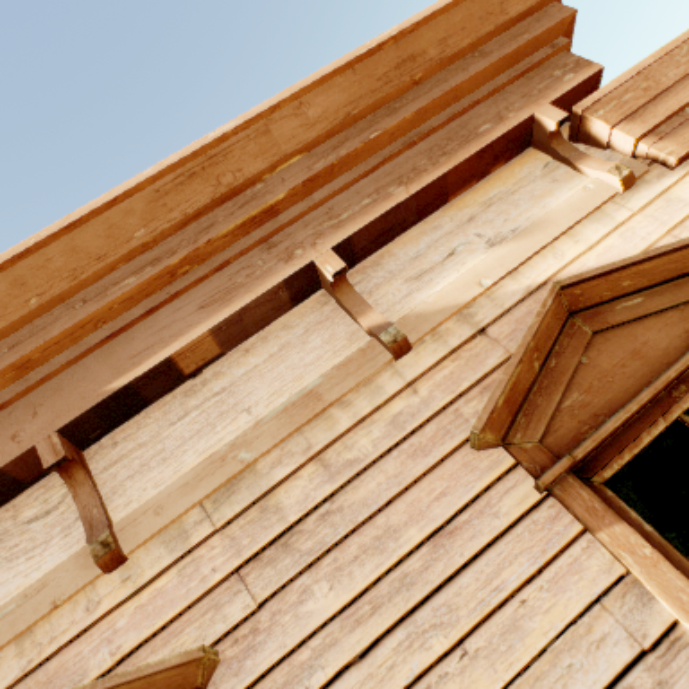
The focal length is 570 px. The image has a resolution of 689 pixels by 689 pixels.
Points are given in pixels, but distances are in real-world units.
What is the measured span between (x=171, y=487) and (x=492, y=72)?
260cm

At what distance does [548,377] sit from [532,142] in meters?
1.43

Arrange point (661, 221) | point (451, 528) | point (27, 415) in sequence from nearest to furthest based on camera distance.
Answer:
point (451, 528), point (27, 415), point (661, 221)

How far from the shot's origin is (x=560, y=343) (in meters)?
2.41

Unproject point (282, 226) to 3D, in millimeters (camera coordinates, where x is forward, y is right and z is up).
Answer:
(2710, -304, 576)

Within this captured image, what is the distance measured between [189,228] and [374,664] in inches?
74.5

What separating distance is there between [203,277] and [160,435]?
73 cm

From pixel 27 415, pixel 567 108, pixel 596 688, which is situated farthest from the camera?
pixel 567 108

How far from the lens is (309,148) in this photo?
277cm

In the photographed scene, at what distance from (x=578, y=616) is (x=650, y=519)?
1.80 feet

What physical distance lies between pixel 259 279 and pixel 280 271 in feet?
0.34

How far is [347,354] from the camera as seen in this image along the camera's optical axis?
2.56 m

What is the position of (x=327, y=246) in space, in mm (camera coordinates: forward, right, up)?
(2627, -86, 463)

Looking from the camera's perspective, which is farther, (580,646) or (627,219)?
(627,219)

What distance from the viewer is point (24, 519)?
7.76ft

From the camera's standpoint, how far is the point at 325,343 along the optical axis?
261cm

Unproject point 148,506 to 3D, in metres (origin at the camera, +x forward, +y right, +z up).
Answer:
(2.29, -0.78, -0.63)

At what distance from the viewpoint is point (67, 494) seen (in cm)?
240

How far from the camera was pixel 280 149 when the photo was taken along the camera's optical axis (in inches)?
107

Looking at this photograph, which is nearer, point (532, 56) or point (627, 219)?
point (627, 219)

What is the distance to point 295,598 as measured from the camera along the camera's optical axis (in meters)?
2.06

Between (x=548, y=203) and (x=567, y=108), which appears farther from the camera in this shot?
(x=567, y=108)

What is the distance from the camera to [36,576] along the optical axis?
223 cm
